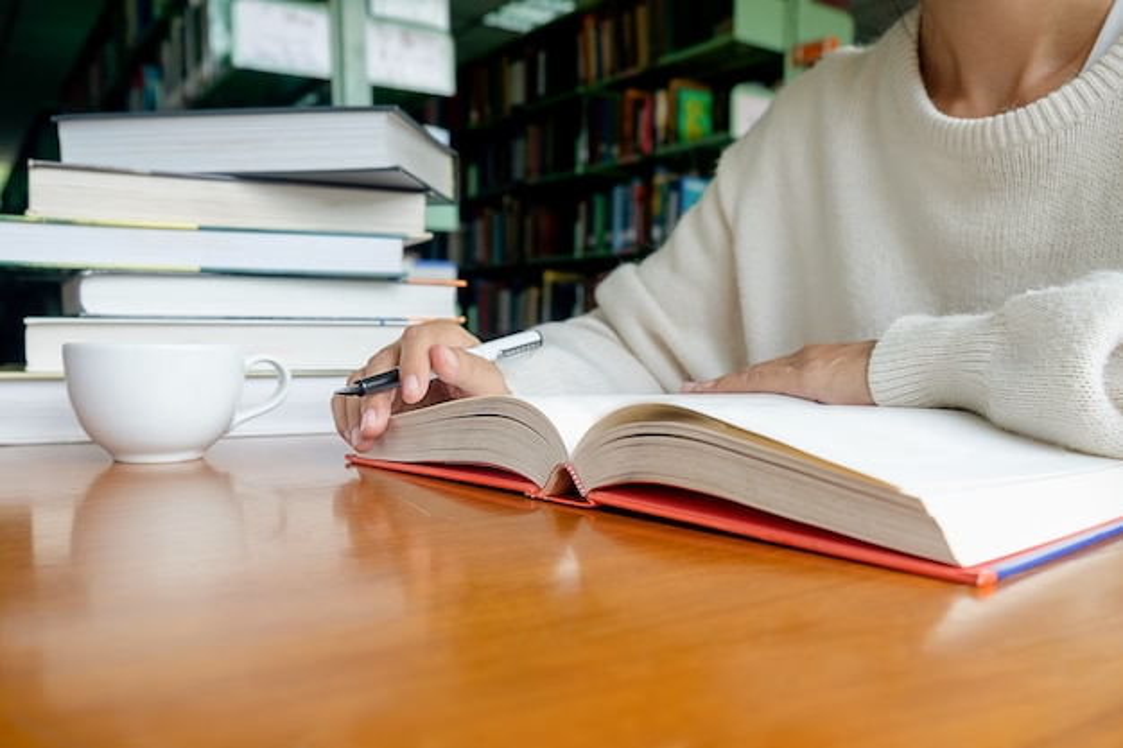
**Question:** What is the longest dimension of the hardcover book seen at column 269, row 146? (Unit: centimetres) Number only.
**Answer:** 24.1

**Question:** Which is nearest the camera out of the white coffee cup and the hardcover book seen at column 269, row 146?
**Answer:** white coffee cup

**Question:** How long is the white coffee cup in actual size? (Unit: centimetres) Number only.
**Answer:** 10.8

